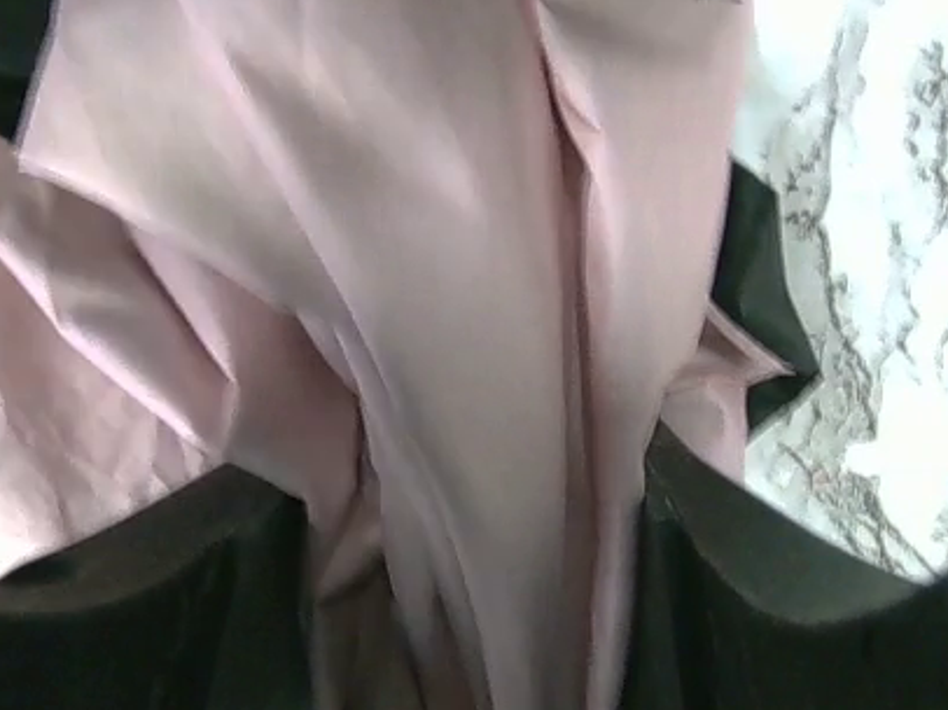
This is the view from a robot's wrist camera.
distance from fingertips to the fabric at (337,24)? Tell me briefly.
I estimate 82mm.

